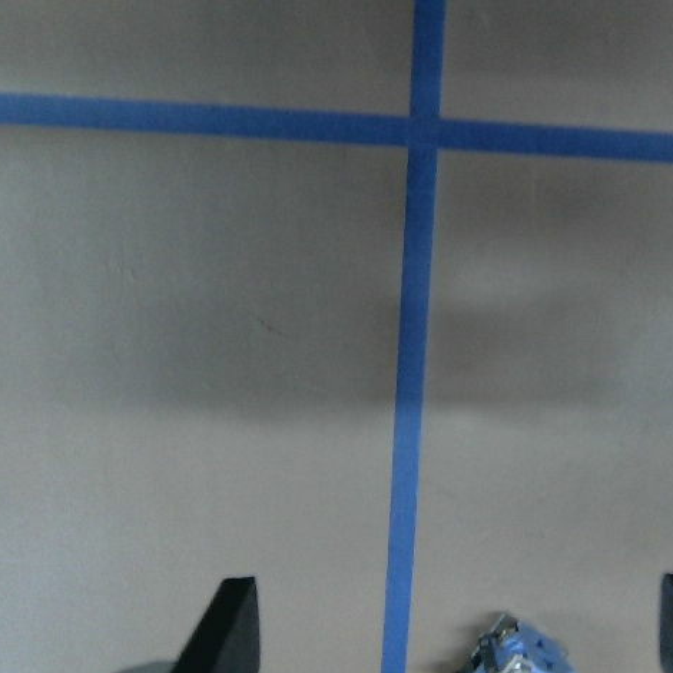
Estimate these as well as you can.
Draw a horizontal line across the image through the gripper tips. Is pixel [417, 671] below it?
yes

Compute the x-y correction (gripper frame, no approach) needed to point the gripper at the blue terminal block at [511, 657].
right 0.02 m; down 0.07 m

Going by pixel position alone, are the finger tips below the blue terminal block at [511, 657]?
no

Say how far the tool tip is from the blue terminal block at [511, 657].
0.10 m

